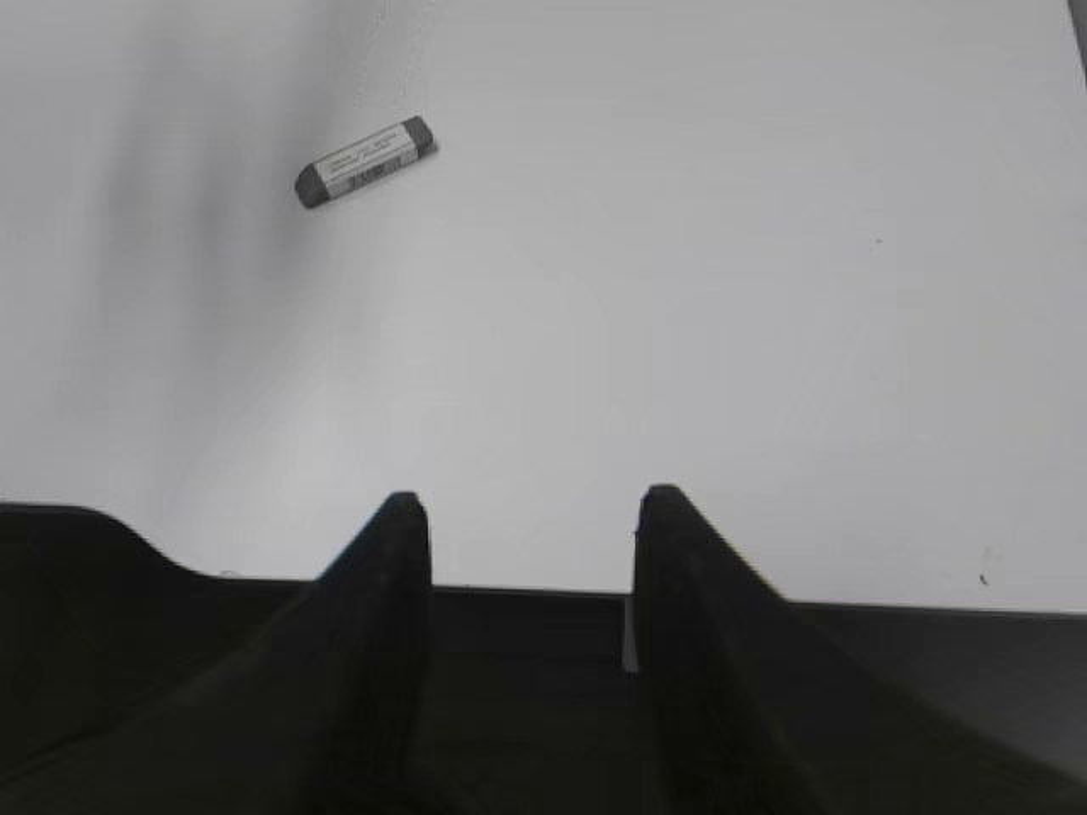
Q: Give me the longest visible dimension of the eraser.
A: 0.066 m
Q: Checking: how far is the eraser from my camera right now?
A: 0.369 m
